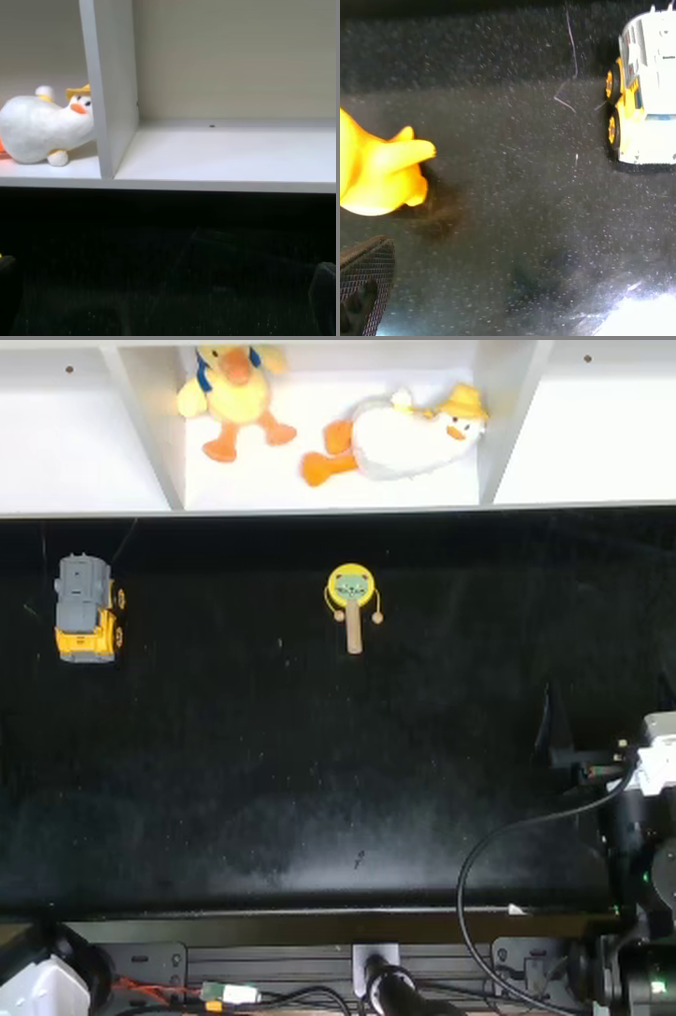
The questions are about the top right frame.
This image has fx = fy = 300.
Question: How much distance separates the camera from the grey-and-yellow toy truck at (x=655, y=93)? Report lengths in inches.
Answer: approximately 7.7 inches

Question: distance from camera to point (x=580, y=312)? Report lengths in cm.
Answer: approximately 22.3 centimetres

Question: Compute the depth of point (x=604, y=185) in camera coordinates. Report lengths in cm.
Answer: approximately 24.9 centimetres

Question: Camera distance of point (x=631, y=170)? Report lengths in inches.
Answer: approximately 9.8 inches

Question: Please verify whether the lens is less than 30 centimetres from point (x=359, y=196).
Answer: yep

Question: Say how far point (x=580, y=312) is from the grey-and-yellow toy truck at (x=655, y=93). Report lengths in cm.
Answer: approximately 16.7 centimetres

